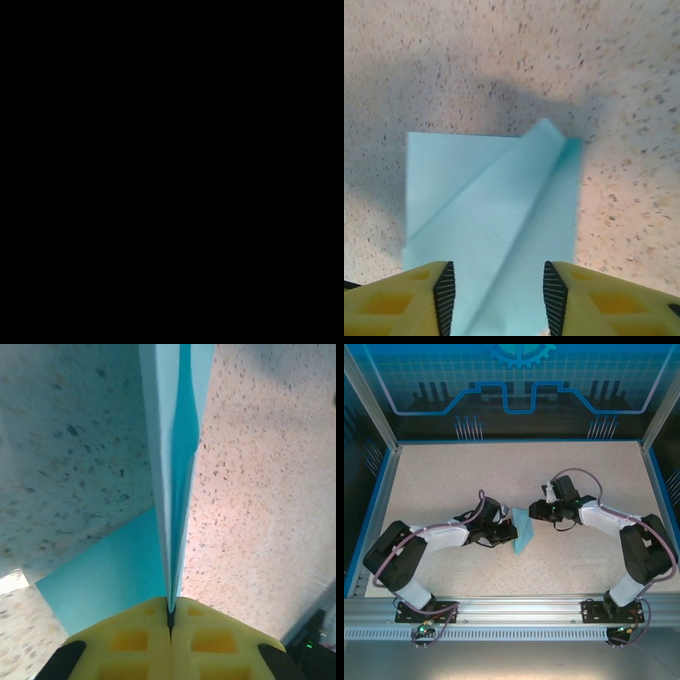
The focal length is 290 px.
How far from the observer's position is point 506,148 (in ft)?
0.60

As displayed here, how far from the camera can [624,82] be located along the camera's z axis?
0.475 feet

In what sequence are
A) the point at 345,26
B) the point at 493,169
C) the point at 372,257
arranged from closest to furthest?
the point at 493,169 → the point at 372,257 → the point at 345,26

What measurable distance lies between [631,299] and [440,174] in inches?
6.73

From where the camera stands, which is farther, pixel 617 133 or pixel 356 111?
pixel 356 111

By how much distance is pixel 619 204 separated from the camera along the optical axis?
5.78 inches

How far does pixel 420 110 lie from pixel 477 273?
5.34 inches

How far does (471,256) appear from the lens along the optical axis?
200 millimetres

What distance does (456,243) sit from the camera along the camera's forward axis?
0.21 metres

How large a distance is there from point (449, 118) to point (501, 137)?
0.166 ft

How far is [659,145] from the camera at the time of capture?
0.449 ft

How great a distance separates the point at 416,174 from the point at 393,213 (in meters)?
0.05

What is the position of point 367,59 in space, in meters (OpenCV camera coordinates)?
(-0.144, -0.108, 0.272)

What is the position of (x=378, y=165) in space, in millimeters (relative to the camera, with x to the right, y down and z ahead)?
(-128, -3, 264)

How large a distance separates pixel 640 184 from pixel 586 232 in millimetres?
38

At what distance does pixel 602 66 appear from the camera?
15.0cm

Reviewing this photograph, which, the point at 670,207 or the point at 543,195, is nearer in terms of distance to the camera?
the point at 670,207

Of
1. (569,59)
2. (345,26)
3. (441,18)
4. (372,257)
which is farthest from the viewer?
(345,26)

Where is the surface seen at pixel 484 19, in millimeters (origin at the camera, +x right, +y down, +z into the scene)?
(-19, -101, 192)

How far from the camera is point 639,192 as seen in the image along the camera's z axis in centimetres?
14.2

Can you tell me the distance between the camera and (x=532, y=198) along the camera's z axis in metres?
0.17

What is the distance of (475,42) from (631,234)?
157mm
